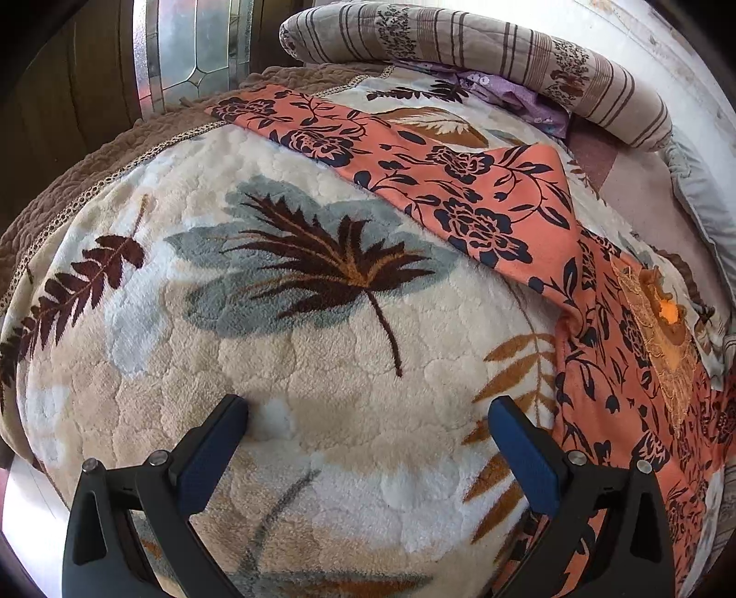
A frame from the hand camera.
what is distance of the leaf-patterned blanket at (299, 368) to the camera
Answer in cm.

about 12 centimeters

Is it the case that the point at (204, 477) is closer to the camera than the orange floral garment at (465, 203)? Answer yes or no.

yes

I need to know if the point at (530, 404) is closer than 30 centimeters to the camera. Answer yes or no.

yes

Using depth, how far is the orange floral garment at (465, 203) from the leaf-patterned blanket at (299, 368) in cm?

about 18 centimeters

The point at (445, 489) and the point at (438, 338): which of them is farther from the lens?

the point at (438, 338)

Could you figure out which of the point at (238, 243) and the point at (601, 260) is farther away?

the point at (601, 260)

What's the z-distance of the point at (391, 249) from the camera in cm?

about 16 centimeters

